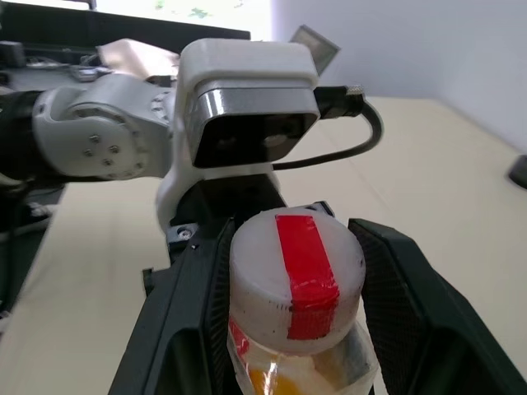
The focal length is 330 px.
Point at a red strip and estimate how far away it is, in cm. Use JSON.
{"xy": [314, 285], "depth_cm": 8.1}
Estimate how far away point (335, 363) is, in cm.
9.6
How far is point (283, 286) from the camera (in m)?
0.08
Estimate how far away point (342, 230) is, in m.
0.09
